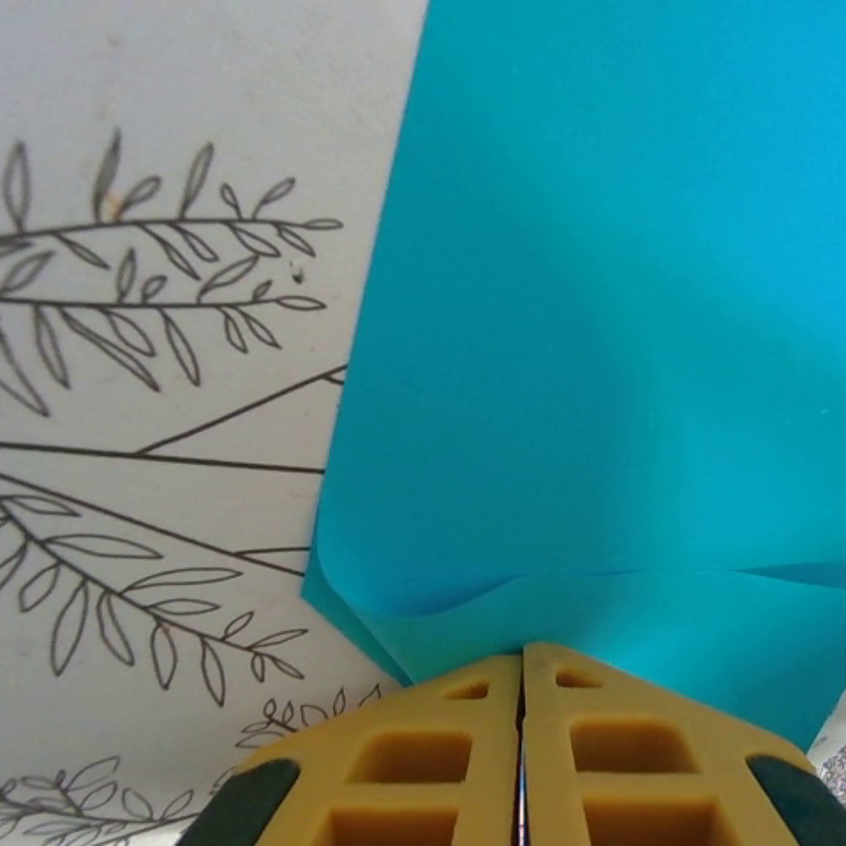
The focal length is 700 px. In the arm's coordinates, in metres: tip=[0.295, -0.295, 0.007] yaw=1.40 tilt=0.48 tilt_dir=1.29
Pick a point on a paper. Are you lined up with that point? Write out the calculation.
Paper: at (691, 318)
Where the gripper would land: (517, 678)
Error right in the picture ≈ 0.021 m
Error up in the picture ≈ 0.048 m
Picture right, in the arm's axes = (cos(yaw), sin(yaw)) = (cos(1.40), sin(1.40)) = (0.170, 0.985)
Picture up, in the arm's axes = (-sin(yaw), cos(yaw)) = (-0.985, 0.170)
Move = error right × picture right + error up × picture up = 0.021 × (0.170, 0.985) + 0.048 × (-0.985, 0.170) = (-0.044, 0.029) m
Target = tip + move = (0.295, -0.295) + (-0.044, 0.029) = (0.251, -0.266) m
Distance to move = √((-0.044)² + 0.029²) = 0.053 m
Lined up (within 0.02 m)? 0.053 ≥ 0.02, so no
